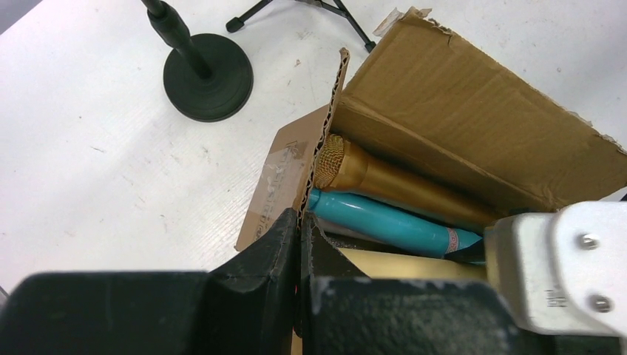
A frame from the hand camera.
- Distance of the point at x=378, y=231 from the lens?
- From the viewpoint of this photo, the point at x=378, y=231 is 278 mm away.
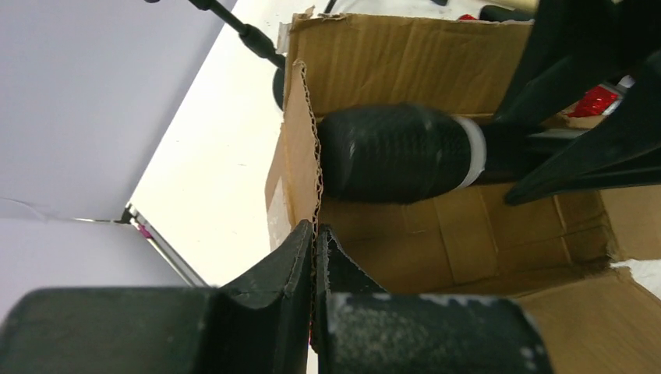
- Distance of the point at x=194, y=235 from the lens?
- From the viewpoint of this photo, the point at x=194, y=235 is 570 mm away.
